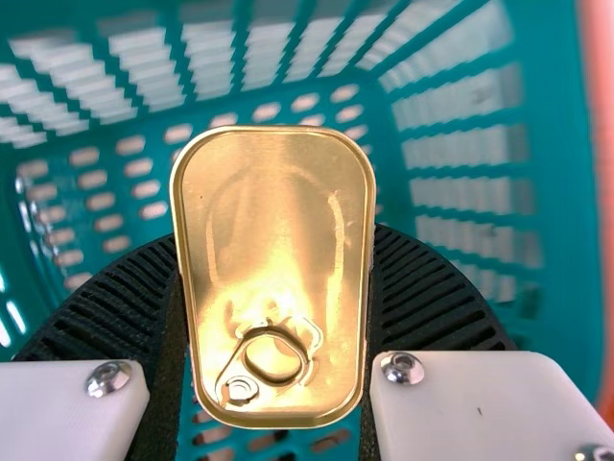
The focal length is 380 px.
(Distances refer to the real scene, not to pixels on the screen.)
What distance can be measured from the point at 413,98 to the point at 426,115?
1.8 cm

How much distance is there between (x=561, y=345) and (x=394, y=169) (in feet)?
0.62

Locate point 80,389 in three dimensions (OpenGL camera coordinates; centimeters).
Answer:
(-4.0, -2.9, -6.5)

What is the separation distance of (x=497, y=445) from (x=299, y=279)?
0.07 m

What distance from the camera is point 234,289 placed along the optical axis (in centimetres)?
10.9

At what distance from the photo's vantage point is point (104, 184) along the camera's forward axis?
0.29 metres

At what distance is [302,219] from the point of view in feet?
0.35

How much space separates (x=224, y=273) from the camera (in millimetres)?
108

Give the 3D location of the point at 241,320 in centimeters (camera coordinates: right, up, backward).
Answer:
(-2.0, -2.8, -11.1)

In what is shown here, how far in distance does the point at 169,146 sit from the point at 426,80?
0.672 feet

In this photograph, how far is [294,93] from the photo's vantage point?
1.046ft

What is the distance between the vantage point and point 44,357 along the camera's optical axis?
0.252 ft

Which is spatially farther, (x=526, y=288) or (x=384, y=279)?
(x=526, y=288)

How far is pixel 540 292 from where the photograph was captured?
0.24 meters

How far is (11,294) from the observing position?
10.32 inches

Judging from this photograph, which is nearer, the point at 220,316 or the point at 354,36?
the point at 220,316

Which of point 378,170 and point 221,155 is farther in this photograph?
point 378,170
